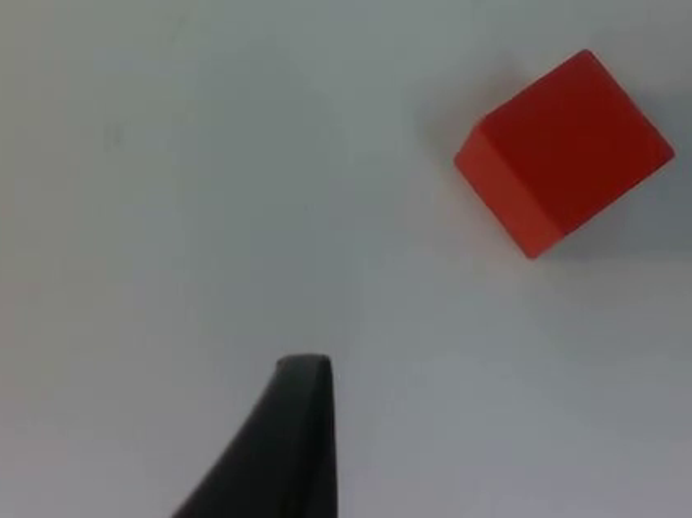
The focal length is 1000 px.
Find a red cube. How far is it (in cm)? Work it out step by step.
Position in the image: (571, 142)
Opposite edges: (486, 204), (629, 100)
Size in pixels = √((629 − 486)² + (204 − 100)²) = 177 px
Real size ≈ 6.3 cm
Distance from the camera = focal length × real size / size in pixels = 1000 × 6.3 / 177 = 35.6 cm
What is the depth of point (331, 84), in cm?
38.6
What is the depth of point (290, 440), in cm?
11.2
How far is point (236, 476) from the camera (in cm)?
10.4
